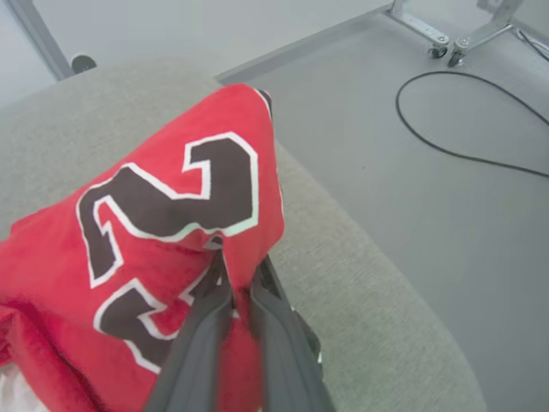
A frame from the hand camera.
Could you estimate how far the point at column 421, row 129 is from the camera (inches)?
Depth: 26.3 inches.

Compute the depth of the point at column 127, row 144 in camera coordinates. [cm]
Somewhere near 24.4 centimetres.

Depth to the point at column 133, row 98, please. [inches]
Its depth is about 11.3 inches.

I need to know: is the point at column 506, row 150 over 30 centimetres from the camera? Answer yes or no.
Yes

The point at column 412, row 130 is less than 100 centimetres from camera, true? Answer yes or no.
Yes

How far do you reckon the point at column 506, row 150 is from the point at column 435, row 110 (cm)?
I get 16.6 centimetres.

